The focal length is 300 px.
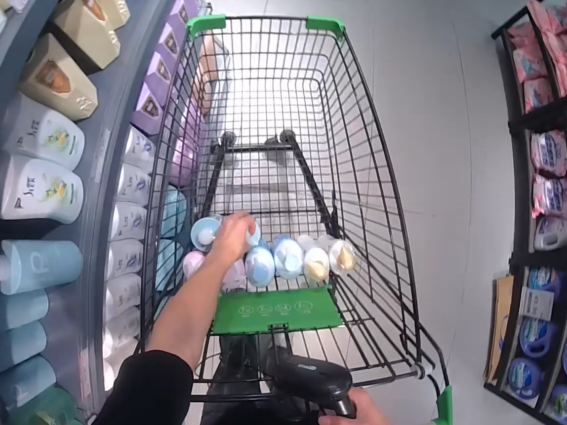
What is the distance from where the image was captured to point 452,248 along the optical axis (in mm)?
1339

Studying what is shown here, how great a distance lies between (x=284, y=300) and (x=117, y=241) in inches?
16.10

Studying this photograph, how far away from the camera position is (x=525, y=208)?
1.29 m

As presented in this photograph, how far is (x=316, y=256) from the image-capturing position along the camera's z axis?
0.68 m

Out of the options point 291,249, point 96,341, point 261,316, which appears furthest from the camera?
point 291,249

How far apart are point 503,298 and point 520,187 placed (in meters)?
0.63

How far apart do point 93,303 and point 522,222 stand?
1.91 metres

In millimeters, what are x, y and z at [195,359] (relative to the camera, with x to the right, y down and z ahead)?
(-109, 177, 328)

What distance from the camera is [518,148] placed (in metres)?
1.35

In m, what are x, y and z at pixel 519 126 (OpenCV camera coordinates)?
(1.382, -0.547, 1.336)

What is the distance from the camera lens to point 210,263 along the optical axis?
49.4 centimetres

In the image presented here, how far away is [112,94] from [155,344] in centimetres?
47.5

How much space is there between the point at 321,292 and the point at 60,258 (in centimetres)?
54.9

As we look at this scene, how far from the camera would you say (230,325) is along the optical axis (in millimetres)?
551

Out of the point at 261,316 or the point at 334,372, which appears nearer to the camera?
the point at 334,372

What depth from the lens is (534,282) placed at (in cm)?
116.0

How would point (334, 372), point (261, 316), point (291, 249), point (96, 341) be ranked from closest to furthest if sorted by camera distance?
point (334, 372)
point (96, 341)
point (261, 316)
point (291, 249)

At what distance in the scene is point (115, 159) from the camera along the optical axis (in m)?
0.50

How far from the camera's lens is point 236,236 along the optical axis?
57.3cm

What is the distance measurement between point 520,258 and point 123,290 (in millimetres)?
1834

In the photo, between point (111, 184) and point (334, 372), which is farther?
point (111, 184)

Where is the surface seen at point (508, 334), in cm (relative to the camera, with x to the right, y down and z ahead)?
(125.6, 64.3, 123.4)
